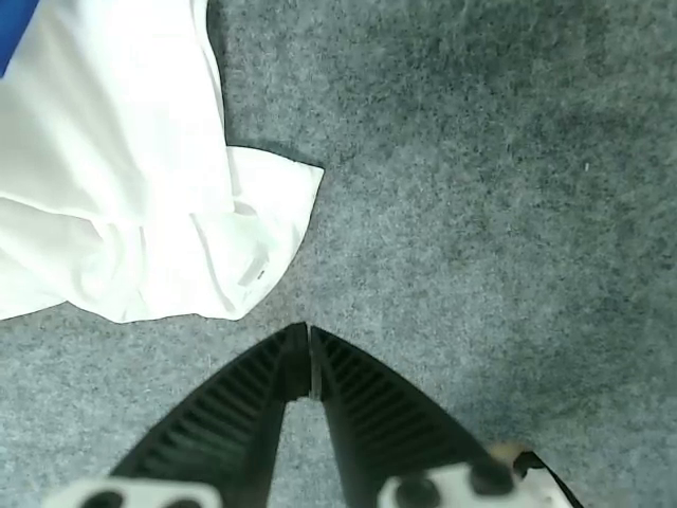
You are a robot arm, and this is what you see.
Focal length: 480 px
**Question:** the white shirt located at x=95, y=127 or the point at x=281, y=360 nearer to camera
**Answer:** The point at x=281, y=360.

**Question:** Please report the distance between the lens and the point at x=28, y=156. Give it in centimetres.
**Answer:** 16.6 cm.

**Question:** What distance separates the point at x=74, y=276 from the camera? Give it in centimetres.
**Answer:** 18.4 cm.

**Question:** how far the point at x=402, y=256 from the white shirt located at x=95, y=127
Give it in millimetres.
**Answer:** 135 mm.

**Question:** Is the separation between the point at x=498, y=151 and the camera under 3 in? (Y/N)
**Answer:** N.

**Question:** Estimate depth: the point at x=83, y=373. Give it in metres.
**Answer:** 0.240 m.

